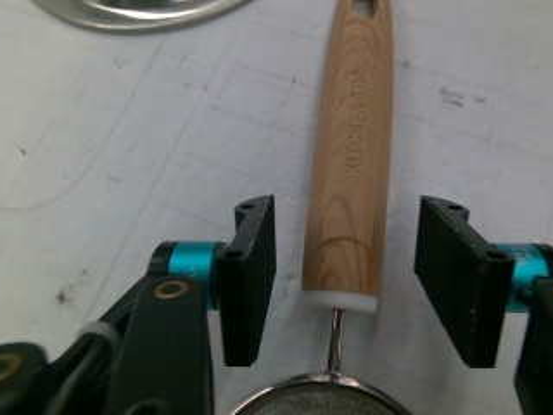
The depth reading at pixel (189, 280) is 7.2 centimetres.
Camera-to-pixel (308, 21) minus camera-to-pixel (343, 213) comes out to 4.5 centimetres.
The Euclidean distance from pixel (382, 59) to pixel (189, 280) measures 9.3 centimetres.
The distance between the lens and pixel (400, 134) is 12.6 centimetres.
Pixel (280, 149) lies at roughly 13.1 centimetres from the camera.
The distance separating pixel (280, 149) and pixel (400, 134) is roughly 4.2 centimetres.
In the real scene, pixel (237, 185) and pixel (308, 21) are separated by 7.2 centimetres, point to point.
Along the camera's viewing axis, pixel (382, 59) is 11.9 centimetres out.
